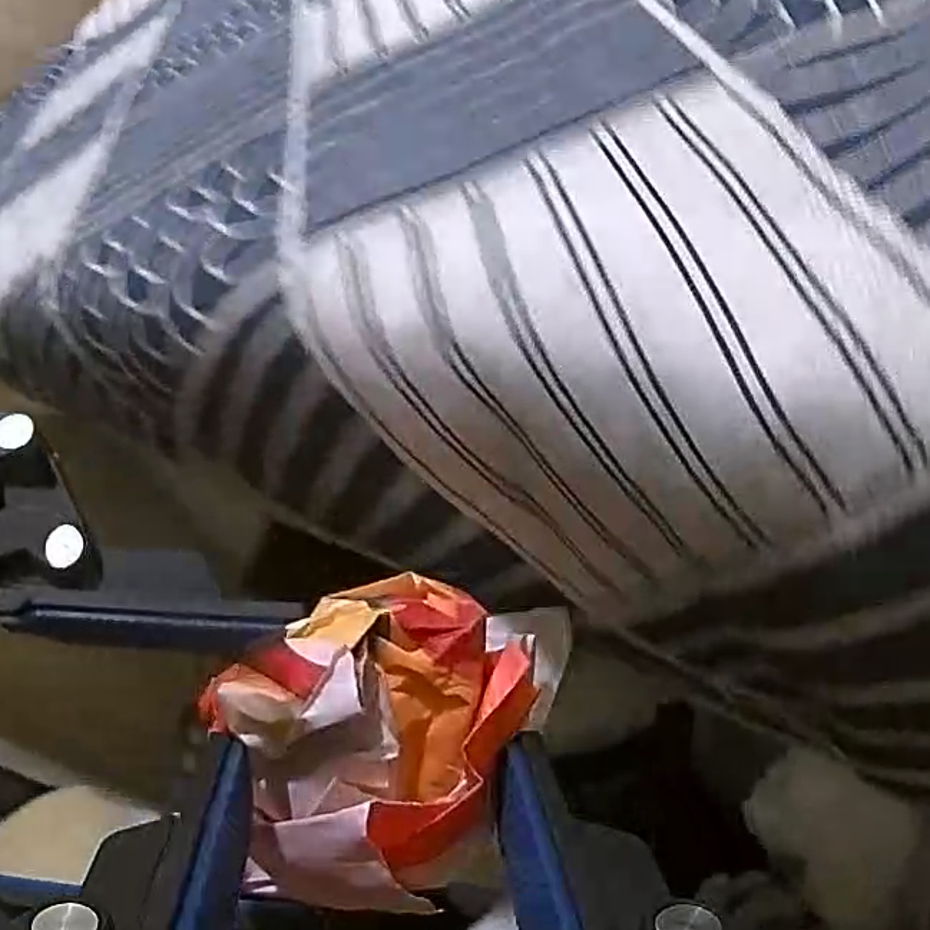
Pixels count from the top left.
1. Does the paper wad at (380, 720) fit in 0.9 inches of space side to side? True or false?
False
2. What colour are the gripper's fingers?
Dark blue
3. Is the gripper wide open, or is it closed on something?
It is closed on a crumpled wad.
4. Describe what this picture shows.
A gripper with blue fingers holds a crumpled orange, red and pale pink wad in front of draped striped fabric in white, blue-grey and dark tones.
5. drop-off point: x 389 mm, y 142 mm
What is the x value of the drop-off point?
The x value of the drop-off point is 389 mm.
